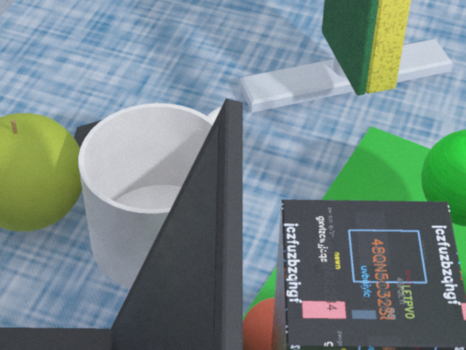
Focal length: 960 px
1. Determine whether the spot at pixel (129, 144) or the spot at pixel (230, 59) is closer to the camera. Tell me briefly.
The spot at pixel (129, 144) is the nearer one.
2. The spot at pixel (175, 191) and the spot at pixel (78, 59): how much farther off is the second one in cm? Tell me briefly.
Around 9.8 centimetres, I think.
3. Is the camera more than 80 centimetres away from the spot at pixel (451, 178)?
no
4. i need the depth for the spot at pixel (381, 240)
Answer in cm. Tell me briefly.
About 38.6 centimetres from the camera.
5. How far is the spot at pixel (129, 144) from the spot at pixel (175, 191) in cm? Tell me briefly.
I'd say 5.2 centimetres.
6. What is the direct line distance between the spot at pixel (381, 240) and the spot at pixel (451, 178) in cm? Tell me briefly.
I'd say 16.3 centimetres.
